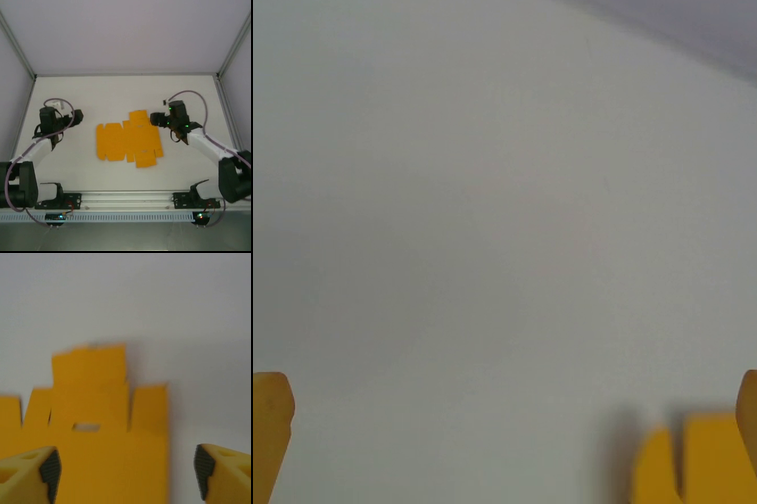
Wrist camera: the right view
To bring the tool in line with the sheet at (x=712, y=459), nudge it right.
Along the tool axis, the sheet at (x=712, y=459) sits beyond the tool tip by 9 centimetres.
